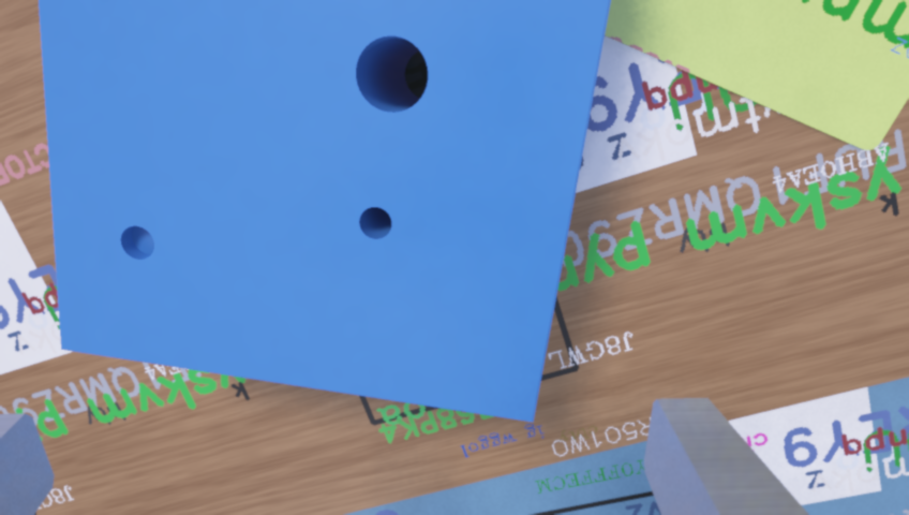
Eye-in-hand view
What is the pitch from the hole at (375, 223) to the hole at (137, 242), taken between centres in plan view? Approximately 5.2 centimetres.
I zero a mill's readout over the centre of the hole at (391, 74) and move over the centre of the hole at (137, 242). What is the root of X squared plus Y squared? Approximately 6.6 centimetres.
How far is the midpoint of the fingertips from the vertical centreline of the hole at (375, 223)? Approximately 1.7 centimetres.
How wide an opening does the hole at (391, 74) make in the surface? Approximately 1.4 centimetres.
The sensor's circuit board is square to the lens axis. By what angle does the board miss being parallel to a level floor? Approximately 17 deg.
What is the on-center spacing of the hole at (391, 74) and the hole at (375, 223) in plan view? Approximately 3.0 centimetres.
